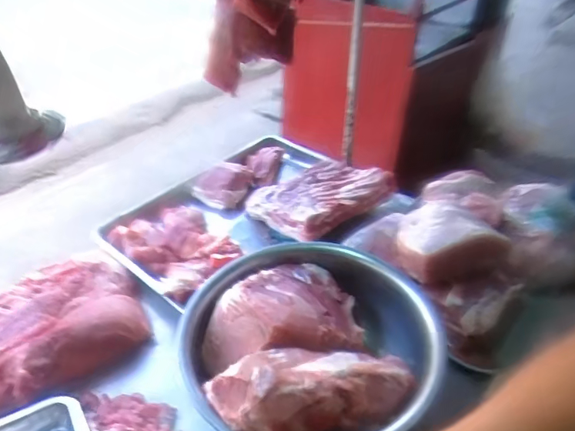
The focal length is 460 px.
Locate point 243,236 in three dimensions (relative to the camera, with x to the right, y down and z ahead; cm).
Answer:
(-9.8, 4.7, 102.6)

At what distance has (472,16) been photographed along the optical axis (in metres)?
1.98

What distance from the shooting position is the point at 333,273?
0.82 metres

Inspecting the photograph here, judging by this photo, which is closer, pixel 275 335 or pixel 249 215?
pixel 275 335

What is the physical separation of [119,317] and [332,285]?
37.4 centimetres

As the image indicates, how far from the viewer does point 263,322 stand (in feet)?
2.15

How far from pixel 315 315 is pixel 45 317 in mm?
445

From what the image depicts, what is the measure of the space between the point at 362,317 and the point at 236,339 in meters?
0.23

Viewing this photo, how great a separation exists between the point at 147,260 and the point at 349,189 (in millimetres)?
458

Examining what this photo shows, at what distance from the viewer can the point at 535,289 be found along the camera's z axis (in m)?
0.84

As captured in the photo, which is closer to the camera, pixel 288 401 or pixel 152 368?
pixel 288 401

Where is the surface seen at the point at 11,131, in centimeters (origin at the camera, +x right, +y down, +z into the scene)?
(-32.8, -9.9, 54.1)

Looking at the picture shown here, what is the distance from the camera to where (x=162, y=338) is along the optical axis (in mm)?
823

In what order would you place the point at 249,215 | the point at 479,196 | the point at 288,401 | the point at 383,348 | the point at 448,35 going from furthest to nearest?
the point at 448,35 → the point at 249,215 → the point at 479,196 → the point at 383,348 → the point at 288,401

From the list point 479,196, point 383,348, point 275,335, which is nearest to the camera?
point 275,335

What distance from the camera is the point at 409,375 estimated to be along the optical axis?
0.64m

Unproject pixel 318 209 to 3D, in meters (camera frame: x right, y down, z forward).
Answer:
(0.063, -0.012, 0.963)

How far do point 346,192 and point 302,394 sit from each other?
1.808ft

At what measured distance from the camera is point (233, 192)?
110.3 centimetres

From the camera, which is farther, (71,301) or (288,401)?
(71,301)

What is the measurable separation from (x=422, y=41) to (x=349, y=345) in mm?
1396

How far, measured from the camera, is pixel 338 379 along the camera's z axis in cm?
58.2

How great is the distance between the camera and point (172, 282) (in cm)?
84.0
